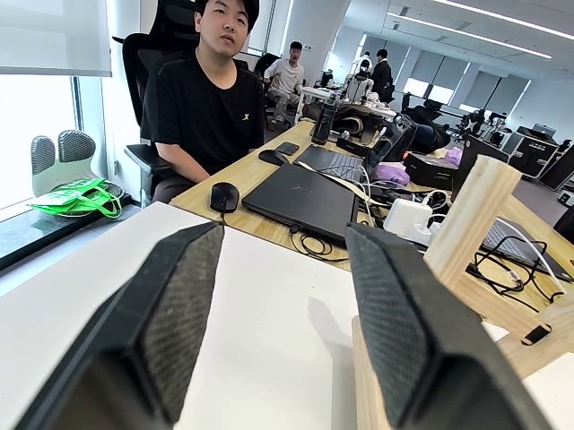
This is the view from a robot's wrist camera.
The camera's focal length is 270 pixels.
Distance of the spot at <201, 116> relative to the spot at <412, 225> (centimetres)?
Just about 78.0 centimetres.
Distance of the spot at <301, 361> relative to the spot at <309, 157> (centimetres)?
Just about 84.6 centimetres.
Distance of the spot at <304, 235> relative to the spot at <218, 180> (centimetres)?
Just about 28.1 centimetres.
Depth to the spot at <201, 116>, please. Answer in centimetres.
95.9 centimetres from the camera.
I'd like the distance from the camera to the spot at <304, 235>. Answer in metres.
It's roughly 0.567 metres from the lens.
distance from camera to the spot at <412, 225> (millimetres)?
Close to 584 millimetres.
